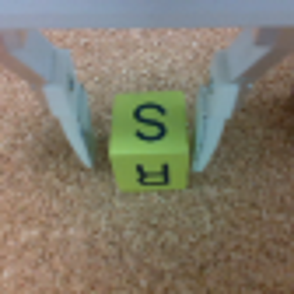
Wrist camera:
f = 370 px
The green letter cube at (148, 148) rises 34 millimetres from the tabletop.
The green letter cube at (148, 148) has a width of 33 millimetres.
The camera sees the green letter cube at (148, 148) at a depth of 155 millimetres.
